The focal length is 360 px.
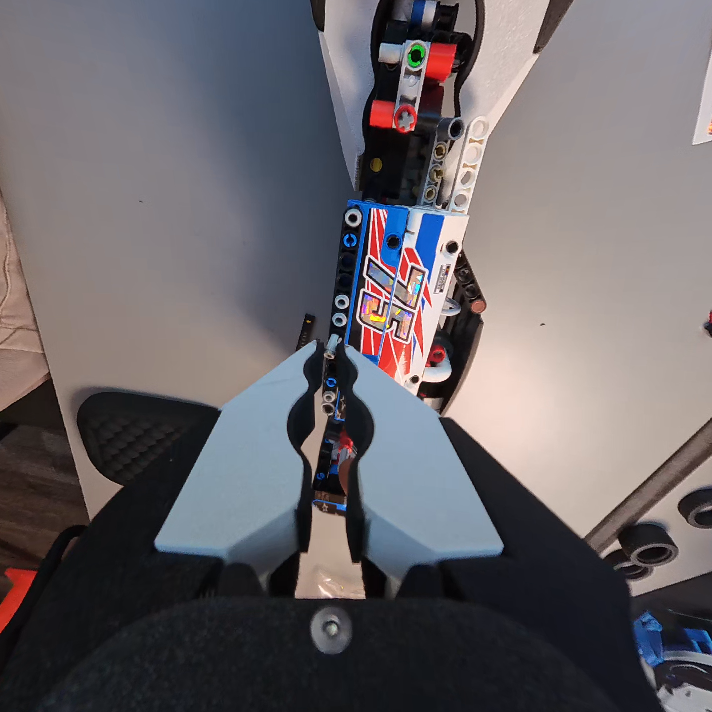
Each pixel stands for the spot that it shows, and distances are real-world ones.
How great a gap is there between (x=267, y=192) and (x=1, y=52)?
0.175 m

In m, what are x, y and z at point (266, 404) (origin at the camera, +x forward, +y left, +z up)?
(0.096, 0.025, -0.014)

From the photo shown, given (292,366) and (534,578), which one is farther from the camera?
(292,366)

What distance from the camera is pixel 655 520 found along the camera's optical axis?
14.90 inches

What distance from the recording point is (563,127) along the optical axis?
22.6cm

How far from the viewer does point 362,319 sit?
15.8 centimetres

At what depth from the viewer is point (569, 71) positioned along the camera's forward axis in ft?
0.701

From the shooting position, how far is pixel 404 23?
0.441ft

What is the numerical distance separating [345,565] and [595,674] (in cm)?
47.1

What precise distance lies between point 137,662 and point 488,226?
271 mm

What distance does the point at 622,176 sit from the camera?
0.236m

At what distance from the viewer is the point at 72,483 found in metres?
1.501

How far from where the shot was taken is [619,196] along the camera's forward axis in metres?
0.241

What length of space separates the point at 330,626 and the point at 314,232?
0.246m

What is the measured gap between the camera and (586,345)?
0.290 meters

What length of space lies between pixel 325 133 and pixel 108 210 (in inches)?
6.59

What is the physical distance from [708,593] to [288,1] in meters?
0.644

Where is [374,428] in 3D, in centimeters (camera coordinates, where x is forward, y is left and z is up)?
(9.1, -0.4, -1.9)

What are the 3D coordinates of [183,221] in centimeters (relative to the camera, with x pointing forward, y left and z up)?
(25.9, 12.7, 9.6)
